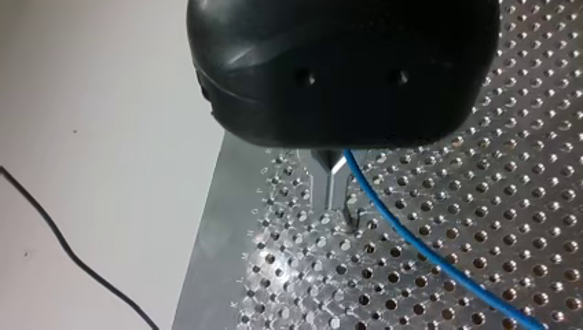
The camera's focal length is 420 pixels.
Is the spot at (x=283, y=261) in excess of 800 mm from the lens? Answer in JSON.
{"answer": false}
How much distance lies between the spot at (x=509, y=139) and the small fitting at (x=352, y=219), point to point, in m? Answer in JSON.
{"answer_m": 0.142}
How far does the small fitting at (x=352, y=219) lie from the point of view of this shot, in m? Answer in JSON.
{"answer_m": 0.342}
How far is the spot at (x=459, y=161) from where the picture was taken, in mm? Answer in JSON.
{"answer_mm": 341}
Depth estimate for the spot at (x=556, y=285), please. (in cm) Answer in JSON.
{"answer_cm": 29.5}
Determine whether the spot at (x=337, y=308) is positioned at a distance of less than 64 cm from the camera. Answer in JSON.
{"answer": true}
